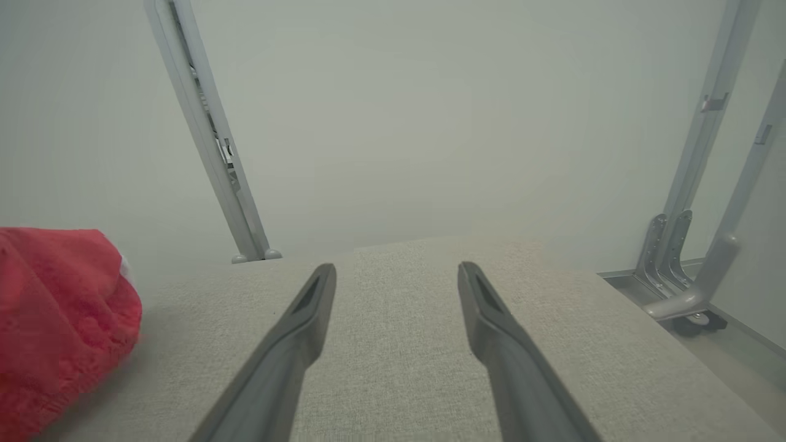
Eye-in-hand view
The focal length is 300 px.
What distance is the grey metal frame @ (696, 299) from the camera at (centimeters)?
60.1
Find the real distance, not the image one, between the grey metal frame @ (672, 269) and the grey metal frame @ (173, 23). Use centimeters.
115.0
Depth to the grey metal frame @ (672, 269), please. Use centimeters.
70.2
